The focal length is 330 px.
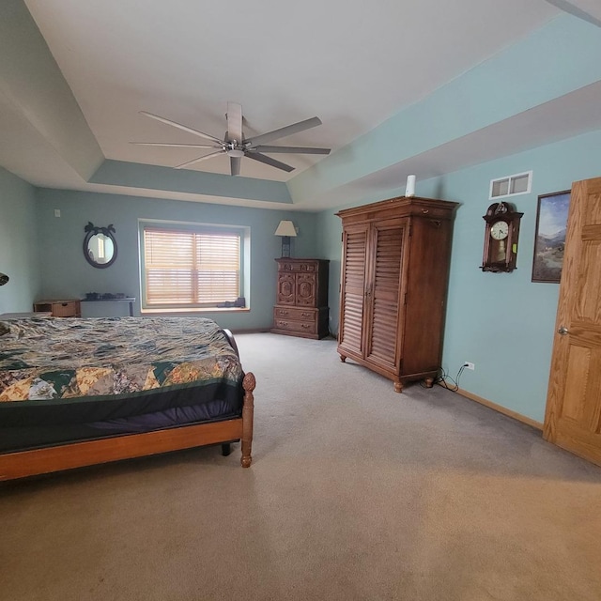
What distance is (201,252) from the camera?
20.8 feet

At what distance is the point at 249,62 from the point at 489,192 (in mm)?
2488

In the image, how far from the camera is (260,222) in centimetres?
632

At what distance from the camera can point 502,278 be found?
3.13m

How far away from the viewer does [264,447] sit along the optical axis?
8.05 feet

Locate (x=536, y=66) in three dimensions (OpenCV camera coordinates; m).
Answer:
(1.45, -1.44, 2.03)

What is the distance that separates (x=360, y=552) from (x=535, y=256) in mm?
2671

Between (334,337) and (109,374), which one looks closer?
(109,374)

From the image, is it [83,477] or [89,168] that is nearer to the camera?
[83,477]

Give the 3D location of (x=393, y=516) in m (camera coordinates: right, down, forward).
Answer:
(0.52, 1.19, 1.82)

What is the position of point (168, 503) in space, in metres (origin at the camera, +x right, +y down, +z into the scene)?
(-0.75, 1.15, 1.86)

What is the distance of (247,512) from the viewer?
1.82 meters

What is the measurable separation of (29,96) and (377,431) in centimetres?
358

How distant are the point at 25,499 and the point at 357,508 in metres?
1.88

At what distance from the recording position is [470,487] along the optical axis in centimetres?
205

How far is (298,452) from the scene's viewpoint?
94.7 inches

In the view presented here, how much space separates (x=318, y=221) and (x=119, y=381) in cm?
532

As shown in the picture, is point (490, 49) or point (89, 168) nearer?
point (490, 49)

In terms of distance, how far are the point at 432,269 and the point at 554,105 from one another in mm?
1760

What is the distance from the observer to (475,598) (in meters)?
1.37

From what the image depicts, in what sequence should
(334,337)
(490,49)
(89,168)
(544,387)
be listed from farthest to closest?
(334,337)
(89,168)
(544,387)
(490,49)

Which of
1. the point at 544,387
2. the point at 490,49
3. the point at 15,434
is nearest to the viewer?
the point at 15,434

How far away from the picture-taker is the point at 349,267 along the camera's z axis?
4.39 meters
